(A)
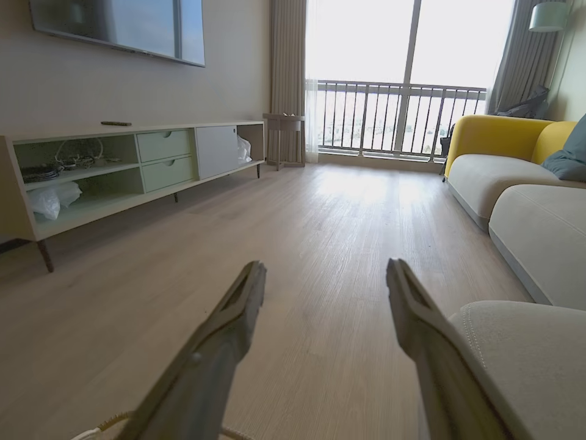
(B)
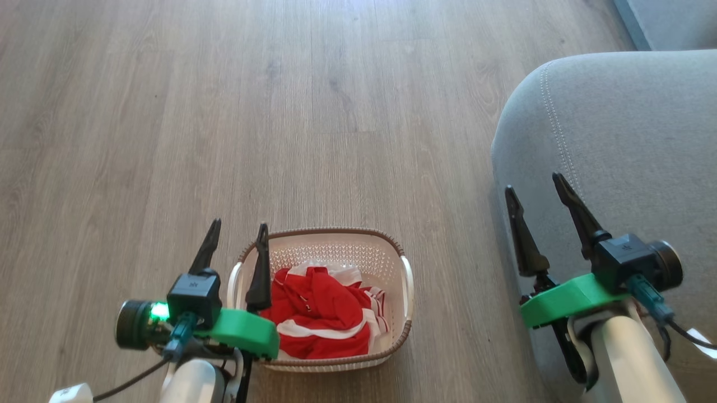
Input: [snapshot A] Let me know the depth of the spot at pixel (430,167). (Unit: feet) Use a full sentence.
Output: Looking through the camera, the spot at pixel (430,167) is about 9.8 feet away.
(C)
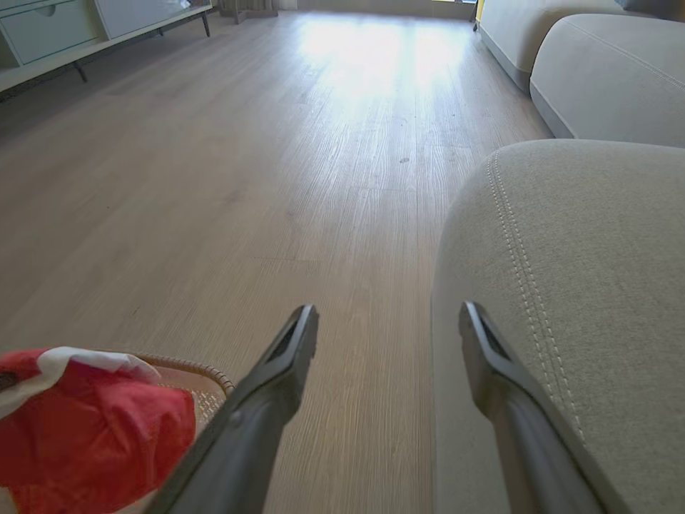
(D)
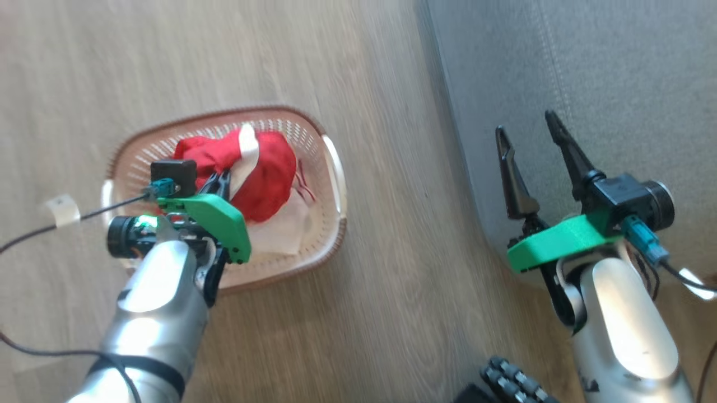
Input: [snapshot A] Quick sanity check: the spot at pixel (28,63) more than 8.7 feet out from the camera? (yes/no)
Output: no
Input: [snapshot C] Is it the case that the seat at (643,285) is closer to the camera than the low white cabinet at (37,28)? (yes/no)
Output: yes
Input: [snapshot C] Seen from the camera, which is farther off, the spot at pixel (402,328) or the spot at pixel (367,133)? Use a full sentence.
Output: Between the spot at pixel (367,133) and the spot at pixel (402,328), the one that lies farther from the camera is the spot at pixel (367,133).
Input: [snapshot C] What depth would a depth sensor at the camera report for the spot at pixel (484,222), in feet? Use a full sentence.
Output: The spot at pixel (484,222) appears at a camera distance of 1.0 feet.
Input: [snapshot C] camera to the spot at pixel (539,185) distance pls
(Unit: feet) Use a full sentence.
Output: Looking through the camera, the spot at pixel (539,185) is about 1.0 feet away.
